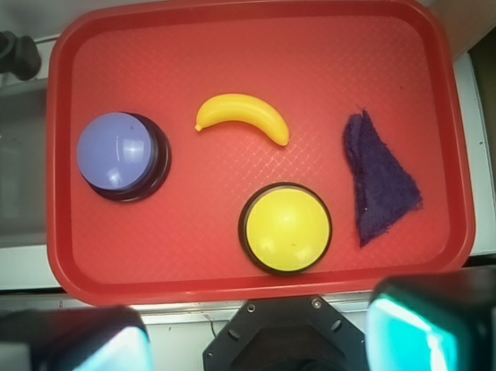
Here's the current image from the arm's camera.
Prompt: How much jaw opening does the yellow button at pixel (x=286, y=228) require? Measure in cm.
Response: I'd say 8.0cm.

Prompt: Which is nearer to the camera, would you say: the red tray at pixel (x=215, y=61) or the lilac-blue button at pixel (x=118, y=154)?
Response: That's the lilac-blue button.

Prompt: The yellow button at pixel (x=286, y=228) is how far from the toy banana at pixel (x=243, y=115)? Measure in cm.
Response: Roughly 11.2cm.

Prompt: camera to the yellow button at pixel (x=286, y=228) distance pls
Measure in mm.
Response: Somewhere near 252mm.

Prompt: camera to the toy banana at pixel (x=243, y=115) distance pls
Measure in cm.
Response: I'd say 27.2cm.

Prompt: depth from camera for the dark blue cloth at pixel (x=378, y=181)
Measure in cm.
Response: 27.5cm, roughly.

